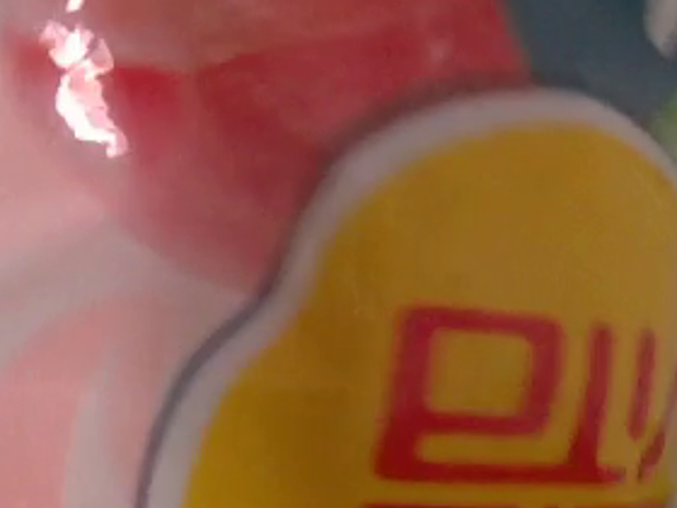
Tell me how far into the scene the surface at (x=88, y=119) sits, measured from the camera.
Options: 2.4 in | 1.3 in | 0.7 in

2.4 in

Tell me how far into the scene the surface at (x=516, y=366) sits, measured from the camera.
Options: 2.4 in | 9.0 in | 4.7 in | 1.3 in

2.4 in

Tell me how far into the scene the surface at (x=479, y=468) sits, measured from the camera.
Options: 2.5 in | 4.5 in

2.5 in

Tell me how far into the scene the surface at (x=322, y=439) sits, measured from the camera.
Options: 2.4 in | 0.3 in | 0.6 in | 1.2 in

2.4 in

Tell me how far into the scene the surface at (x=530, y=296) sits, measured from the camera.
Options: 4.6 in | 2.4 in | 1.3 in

2.4 in

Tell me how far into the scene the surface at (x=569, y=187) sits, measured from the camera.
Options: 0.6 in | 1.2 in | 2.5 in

2.5 in

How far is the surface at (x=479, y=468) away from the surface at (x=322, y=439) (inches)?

0.4 in

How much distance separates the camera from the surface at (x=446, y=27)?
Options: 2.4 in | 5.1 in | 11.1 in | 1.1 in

2.4 in

